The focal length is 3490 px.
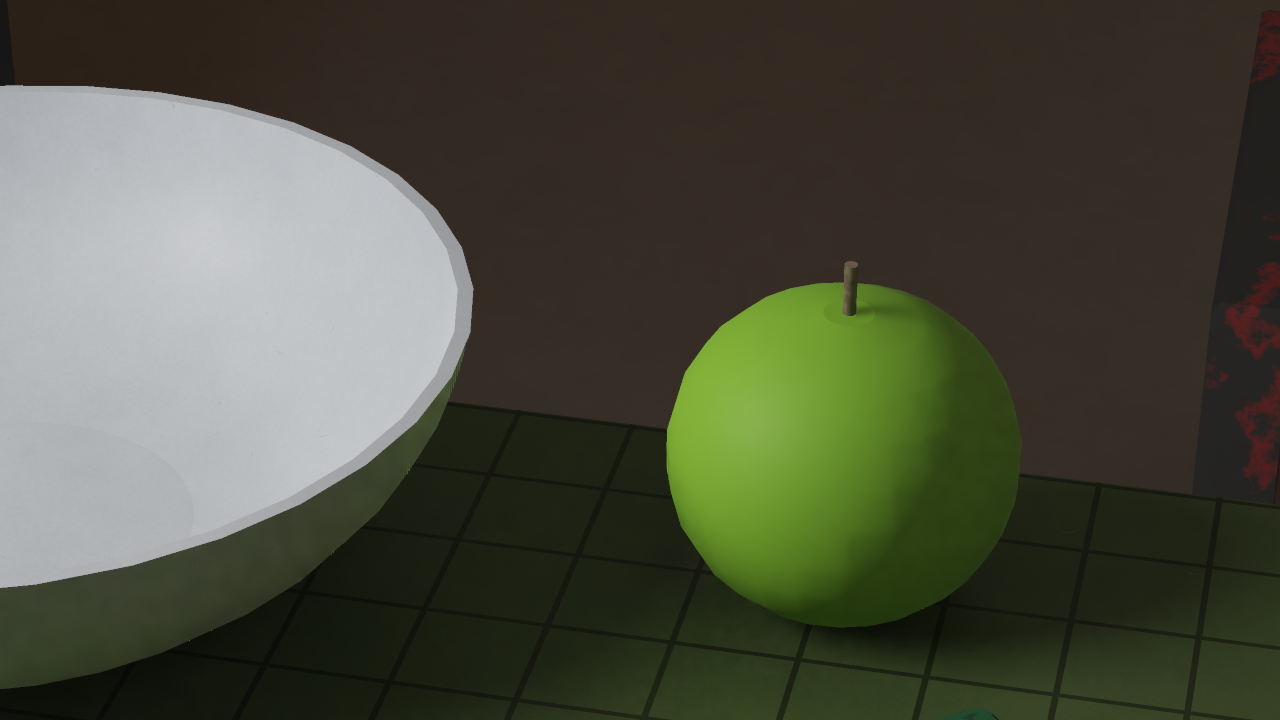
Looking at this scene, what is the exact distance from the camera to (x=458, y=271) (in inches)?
26.36

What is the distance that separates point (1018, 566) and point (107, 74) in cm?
204.3

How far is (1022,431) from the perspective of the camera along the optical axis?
222.1cm

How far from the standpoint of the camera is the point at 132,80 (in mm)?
2640

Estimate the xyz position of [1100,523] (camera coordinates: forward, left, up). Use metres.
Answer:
(0.691, -0.091, -0.032)

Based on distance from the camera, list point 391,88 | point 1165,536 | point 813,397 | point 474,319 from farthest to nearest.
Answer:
point 391,88 → point 474,319 → point 1165,536 → point 813,397

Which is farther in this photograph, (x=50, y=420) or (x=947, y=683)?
(x=50, y=420)

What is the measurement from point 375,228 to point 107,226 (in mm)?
66

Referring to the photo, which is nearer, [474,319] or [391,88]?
[474,319]

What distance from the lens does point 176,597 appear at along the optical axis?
596 mm

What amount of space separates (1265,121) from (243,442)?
1.302 m

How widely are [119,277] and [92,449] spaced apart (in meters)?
0.045

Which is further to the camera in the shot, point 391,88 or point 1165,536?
point 391,88

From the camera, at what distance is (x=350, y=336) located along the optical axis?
70.3cm

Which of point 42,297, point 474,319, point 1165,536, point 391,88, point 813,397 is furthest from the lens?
point 391,88

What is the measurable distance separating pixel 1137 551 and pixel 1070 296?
5.572ft

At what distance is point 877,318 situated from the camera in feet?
2.096

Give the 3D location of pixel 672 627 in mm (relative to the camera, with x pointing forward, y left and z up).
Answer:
(660, -6, -51)

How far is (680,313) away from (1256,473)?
2.062ft

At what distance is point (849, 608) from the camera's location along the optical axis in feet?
2.095

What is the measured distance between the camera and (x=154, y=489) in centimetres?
69.3

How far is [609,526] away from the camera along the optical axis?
69.0cm

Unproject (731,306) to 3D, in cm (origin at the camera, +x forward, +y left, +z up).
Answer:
(235.4, -6.2, 3.6)
